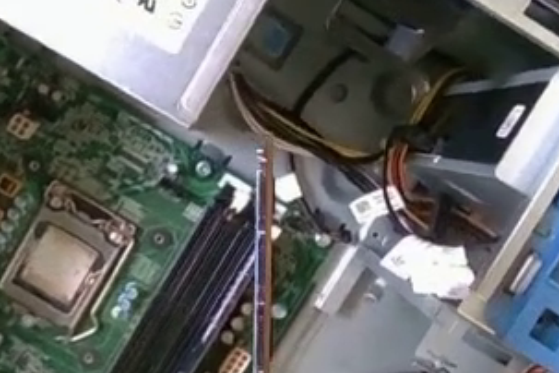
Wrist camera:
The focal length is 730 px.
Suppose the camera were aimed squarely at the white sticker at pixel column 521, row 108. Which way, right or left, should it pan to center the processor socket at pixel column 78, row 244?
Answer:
left
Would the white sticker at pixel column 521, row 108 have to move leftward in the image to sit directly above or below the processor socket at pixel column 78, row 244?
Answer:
yes
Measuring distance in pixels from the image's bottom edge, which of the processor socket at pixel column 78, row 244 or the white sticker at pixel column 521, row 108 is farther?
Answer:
the white sticker
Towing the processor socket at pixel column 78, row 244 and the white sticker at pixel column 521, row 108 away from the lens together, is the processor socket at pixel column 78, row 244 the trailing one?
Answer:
no
